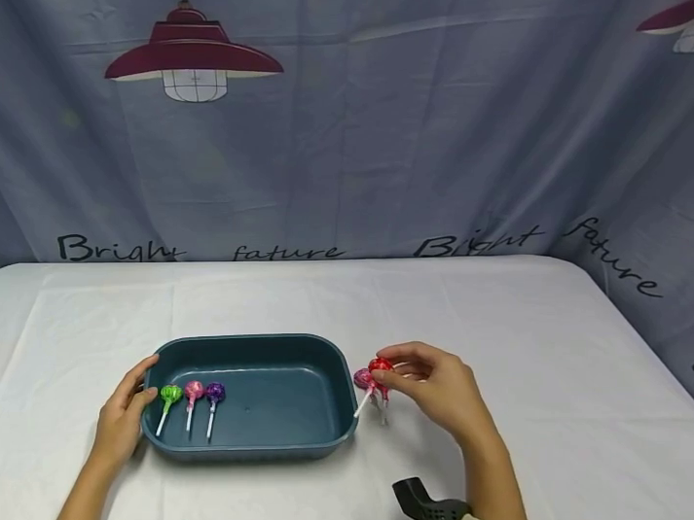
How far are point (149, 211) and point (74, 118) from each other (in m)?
0.185

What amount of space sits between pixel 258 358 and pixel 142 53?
17.47 inches

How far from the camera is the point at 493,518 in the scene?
416 mm

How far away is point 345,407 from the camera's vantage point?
22.40 inches

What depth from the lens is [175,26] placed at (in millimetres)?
481

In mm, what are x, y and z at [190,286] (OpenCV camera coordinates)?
(-254, 48, 727)

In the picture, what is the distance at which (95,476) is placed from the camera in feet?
1.381

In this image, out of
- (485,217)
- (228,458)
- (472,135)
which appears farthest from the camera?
(485,217)

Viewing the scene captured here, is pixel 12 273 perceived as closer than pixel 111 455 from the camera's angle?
No

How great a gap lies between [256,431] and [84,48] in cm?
53.4

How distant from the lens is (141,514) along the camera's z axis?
1.480 feet

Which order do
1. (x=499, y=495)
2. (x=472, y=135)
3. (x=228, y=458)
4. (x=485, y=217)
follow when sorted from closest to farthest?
(x=499, y=495) → (x=228, y=458) → (x=472, y=135) → (x=485, y=217)

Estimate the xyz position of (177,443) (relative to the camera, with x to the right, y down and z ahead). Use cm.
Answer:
(-19.7, 24.4, 51.4)

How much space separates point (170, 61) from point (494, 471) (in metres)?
0.562

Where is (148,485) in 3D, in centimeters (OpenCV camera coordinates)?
(-21.8, 28.3, 47.6)

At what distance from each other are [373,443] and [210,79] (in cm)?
52.1

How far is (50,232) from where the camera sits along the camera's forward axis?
687 mm

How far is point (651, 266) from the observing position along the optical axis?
79.5cm

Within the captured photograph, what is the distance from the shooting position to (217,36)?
1.627 ft

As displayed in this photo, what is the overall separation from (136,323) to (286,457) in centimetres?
31.0

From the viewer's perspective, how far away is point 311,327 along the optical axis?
27.15 inches

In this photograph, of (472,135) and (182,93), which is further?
(472,135)

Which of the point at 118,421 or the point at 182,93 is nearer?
the point at 118,421
